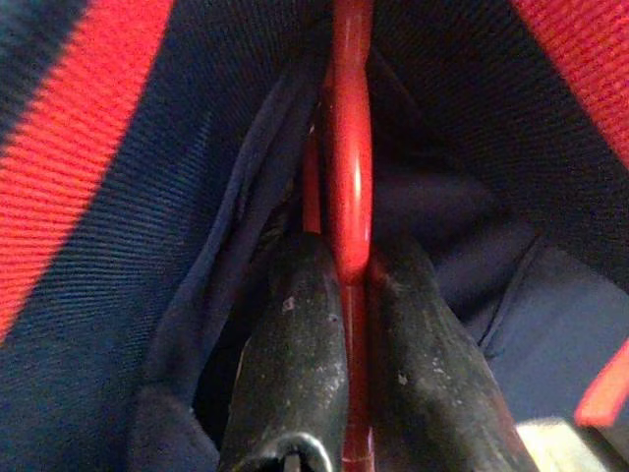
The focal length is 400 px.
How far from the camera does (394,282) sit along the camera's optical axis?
2.80 inches

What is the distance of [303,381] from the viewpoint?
5.5 centimetres

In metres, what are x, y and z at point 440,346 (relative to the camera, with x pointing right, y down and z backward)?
(0.018, 0.016, -0.060)

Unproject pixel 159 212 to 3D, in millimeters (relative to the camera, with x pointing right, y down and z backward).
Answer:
(-33, -5, -83)

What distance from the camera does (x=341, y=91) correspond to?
0.080 m

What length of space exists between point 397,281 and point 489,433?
28 mm

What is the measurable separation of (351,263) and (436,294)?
19mm

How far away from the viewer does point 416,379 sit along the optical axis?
0.057m

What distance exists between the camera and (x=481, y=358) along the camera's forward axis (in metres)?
0.060

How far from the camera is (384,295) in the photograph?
0.230ft

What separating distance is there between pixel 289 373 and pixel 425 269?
3.3 centimetres

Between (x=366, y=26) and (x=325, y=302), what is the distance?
0.180ft

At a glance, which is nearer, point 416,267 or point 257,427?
point 257,427

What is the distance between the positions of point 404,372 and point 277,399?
1.9cm

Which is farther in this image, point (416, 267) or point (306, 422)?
point (416, 267)

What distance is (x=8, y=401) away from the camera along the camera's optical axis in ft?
0.251

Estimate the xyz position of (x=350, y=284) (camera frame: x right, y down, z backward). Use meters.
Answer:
(0.007, 0.010, -0.081)

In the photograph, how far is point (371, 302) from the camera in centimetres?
7.5

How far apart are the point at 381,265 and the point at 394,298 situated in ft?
0.035

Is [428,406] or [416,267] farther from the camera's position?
[416,267]

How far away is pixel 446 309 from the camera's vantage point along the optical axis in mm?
68
